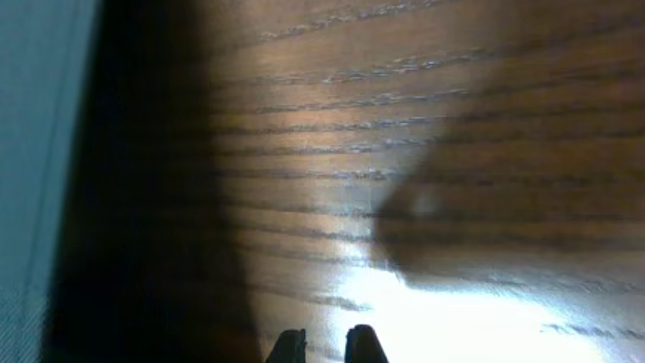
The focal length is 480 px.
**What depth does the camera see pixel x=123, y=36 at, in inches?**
5.1 in

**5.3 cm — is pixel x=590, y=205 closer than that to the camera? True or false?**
false

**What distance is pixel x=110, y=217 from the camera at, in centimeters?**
15.2 cm

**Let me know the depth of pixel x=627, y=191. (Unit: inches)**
3.4 in

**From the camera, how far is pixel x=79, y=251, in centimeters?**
16.6 cm

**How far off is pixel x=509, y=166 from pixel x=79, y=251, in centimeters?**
14.4 cm

